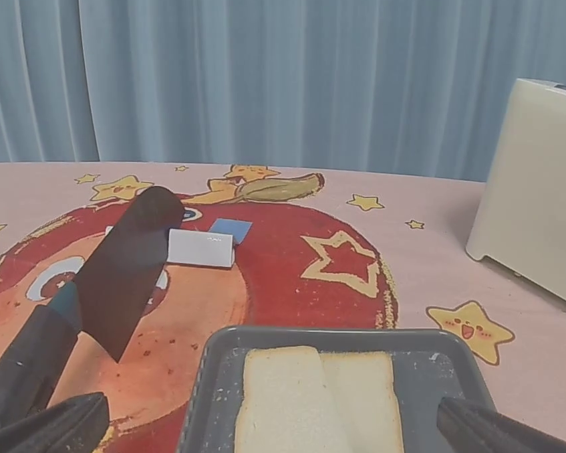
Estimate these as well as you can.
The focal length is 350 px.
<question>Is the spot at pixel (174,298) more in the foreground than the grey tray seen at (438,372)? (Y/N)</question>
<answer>N.</answer>
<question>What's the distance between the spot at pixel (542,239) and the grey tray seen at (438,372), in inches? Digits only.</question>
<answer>5.7</answer>
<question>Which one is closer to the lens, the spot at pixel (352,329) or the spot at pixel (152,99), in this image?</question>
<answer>spot at pixel (352,329)</answer>
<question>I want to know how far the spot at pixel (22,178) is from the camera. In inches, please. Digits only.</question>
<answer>18.5</answer>
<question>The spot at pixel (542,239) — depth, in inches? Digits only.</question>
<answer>9.3</answer>
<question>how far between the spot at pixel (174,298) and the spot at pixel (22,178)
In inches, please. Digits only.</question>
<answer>16.6</answer>
